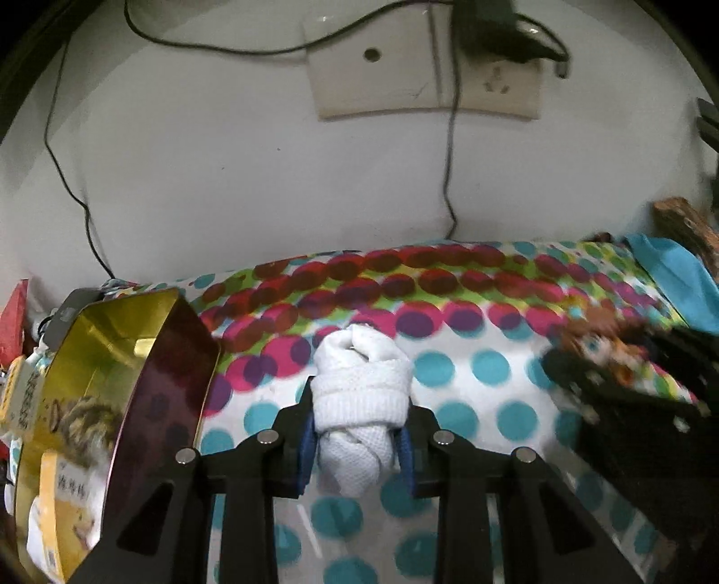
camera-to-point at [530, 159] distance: 0.167 m
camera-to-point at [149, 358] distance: 0.108 m
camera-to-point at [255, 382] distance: 0.157 m
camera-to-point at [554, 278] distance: 0.181 m
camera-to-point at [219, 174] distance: 0.183 m
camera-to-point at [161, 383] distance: 0.113 m
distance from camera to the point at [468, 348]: 0.153 m
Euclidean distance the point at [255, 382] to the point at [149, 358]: 0.067 m
